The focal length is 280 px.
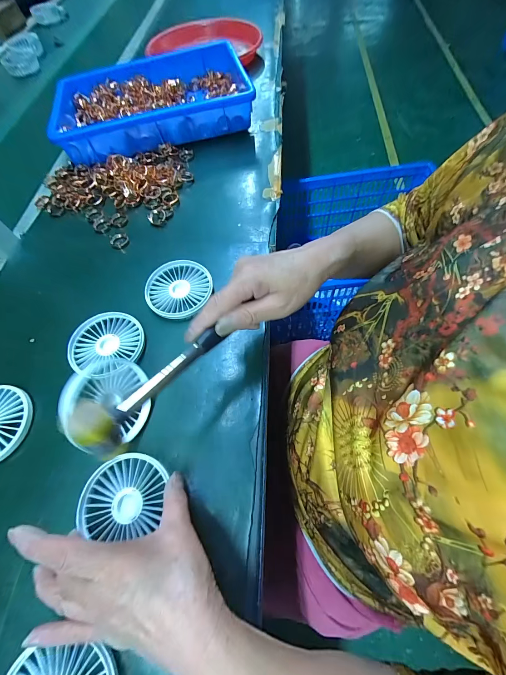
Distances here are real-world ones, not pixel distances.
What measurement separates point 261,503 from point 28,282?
1.409 feet

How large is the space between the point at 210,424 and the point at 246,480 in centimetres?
6.8

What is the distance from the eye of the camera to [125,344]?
350 mm

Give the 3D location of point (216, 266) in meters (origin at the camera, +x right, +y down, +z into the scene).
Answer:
(-0.051, -0.099, 0.397)

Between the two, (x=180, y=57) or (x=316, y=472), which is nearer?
(x=316, y=472)

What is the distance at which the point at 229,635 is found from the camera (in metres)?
0.180

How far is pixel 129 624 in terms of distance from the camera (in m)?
0.185

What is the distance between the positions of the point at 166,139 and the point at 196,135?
56mm

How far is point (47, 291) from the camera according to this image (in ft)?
1.308

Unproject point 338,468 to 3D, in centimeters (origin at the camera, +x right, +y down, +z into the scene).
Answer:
(6.9, 10.6, 22.8)

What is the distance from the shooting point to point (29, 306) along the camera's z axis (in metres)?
0.387

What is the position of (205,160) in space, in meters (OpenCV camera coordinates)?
(-0.086, -0.324, 0.515)

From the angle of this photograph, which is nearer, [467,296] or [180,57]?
[467,296]

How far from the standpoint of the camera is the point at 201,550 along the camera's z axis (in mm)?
216

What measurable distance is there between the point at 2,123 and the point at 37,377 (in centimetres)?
80.5

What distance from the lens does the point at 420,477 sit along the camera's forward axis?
0.169 m

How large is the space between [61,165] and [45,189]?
5.8cm

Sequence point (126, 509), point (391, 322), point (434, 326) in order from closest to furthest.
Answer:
point (434, 326) → point (391, 322) → point (126, 509)

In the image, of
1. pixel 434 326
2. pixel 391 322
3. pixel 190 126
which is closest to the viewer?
pixel 434 326

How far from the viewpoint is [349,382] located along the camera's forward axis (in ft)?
0.784

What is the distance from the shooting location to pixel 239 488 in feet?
0.912

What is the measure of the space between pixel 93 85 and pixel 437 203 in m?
0.676

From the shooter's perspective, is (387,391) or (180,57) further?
(180,57)
